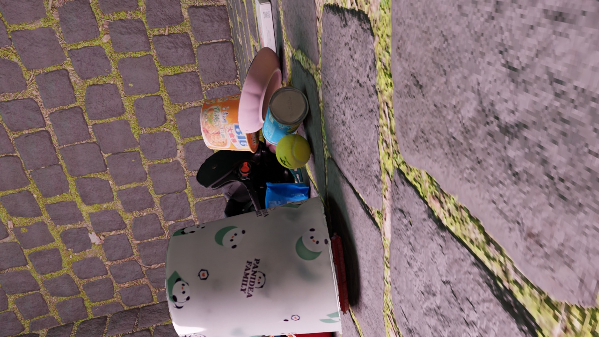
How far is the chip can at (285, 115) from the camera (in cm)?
83.3
